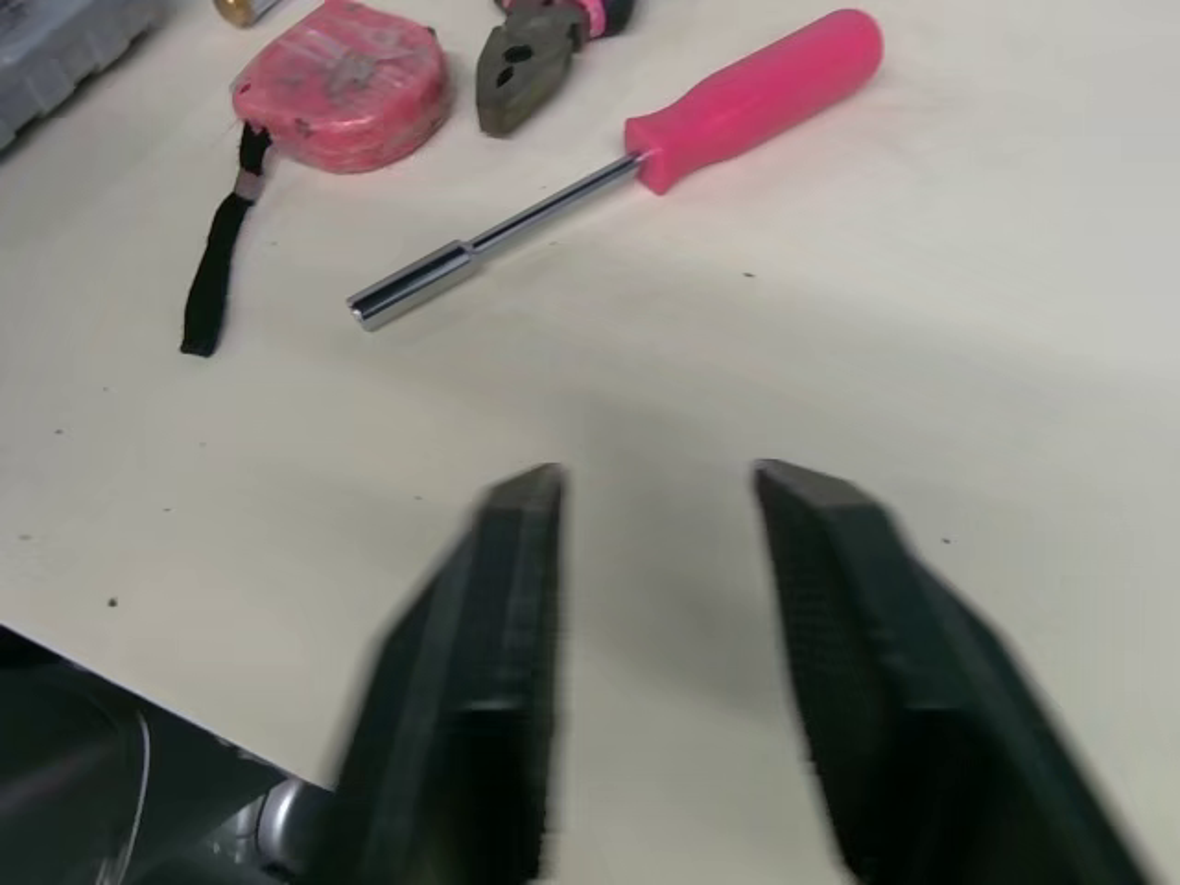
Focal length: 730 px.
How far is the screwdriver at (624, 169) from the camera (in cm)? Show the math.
Physical size: about 17.1 cm
Edges: (355, 316), (880, 31)
Apparent size = sqrt((880 - 355)^2 + (316 - 31)^2) = 597 px
Depth = focal length * physical size / apparent size = 730 * 17.1 / 597 = 20.9 cm
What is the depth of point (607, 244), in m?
0.204
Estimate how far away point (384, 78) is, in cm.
21.9
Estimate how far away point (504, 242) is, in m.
0.202
